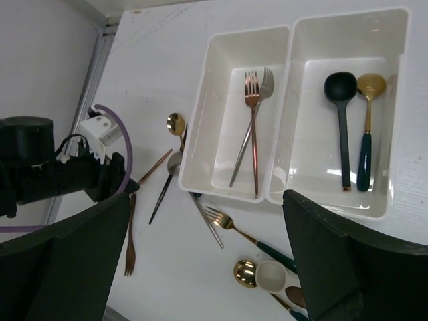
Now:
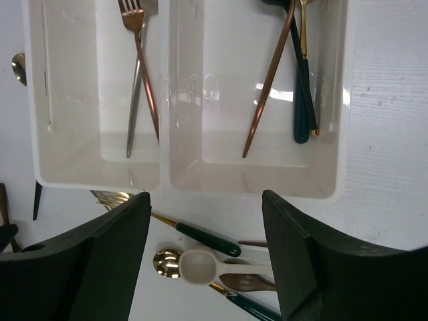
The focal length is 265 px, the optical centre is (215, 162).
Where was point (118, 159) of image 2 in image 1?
[221, 187]
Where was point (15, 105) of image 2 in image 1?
[159, 144]
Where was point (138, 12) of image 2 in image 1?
[255, 96]
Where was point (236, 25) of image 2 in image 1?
[321, 108]
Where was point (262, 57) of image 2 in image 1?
[338, 129]
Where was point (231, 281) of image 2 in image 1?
[296, 296]
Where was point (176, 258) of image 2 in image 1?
[253, 267]
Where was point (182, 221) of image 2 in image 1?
[262, 241]
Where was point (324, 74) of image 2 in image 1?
[382, 143]
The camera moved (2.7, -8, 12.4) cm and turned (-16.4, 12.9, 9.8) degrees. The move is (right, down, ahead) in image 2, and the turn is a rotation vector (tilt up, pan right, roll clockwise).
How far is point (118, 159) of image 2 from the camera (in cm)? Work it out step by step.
In image 1: (221, 187)
Lens distortion: small
Corrected for the turn = (221, 187) rotated by (16.4, -12.9, -9.8) degrees = (158, 114)
Disparity in y = 114 - 159 = -45 px
Pixels from centre = 114 - 162 = -48 px
Depth = (focal length * move down - pixels from centre * move ahead) / disparity = (265 * (-8) - (-48) * 12.4) / (-45) = (-2120 - (-595.2)) / (-45) = -1524.8 / (-45) = 33.9 cm
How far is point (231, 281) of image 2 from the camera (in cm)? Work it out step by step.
In image 1: (296, 296)
Lens distortion: small
Corrected for the turn = (296, 296) rotated by (16.4, -12.9, -9.8) degrees = (242, 199)
Disparity in y = 199 - 281 = -82 px
Pixels from centre = 199 - 162 = 37 px
Depth = (focal length * move down - pixels from centre * move ahead) / disparity = (265 * (-8) - 37 * 12.4) / (-82) = (-2120 - 458.8) / (-82) = -2578.8 / (-82) = 31.4 cm
